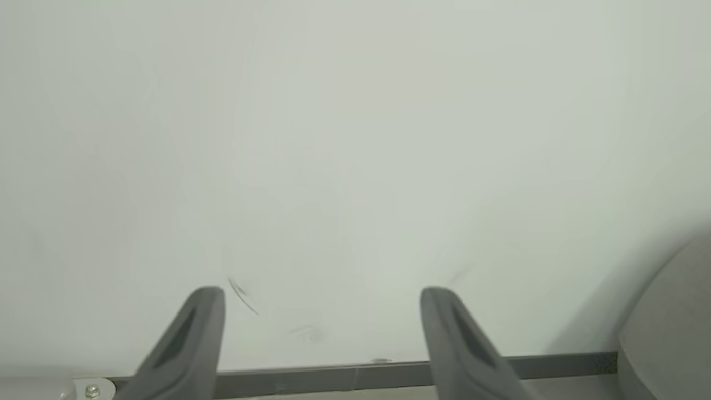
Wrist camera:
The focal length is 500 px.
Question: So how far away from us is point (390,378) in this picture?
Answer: Roughly 66.8 cm.

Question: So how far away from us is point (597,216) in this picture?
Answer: Roughly 59.5 cm.

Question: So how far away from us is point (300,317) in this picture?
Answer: Roughly 59.0 cm.

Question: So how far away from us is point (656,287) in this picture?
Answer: Roughly 61.1 cm.

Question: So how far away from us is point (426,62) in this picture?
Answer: Roughly 46.5 cm.

